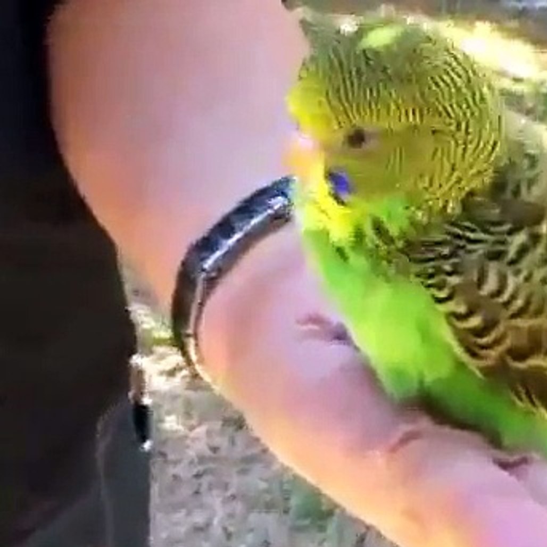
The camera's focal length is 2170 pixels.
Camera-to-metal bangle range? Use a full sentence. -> The distance from the camera to the metal bangle comes out to 41.2 centimeters.
